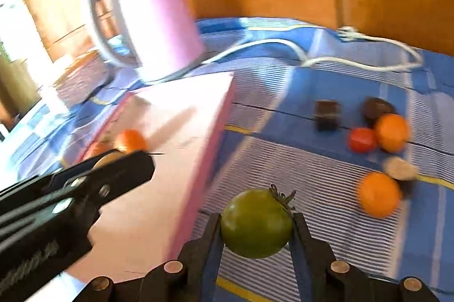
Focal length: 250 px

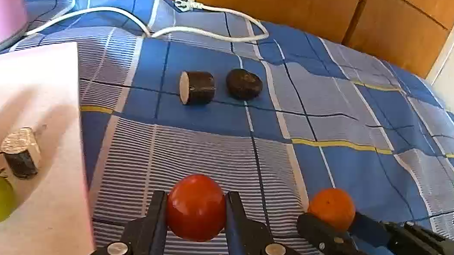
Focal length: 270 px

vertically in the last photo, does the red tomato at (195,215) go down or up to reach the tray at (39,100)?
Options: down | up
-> up
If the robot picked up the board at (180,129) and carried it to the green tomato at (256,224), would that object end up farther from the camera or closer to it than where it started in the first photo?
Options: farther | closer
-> closer
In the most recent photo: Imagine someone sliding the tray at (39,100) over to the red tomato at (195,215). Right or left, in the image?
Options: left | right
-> right
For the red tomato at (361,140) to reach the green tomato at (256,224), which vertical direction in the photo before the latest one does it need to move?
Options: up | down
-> down
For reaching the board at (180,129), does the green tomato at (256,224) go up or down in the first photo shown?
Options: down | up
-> up
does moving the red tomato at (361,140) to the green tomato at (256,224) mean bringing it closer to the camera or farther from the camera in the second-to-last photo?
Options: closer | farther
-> closer
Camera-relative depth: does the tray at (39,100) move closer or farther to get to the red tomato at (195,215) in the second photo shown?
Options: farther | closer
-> closer
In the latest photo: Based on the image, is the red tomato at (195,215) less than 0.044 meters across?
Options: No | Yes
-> Yes
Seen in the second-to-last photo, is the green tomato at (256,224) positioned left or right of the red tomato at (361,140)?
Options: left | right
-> left
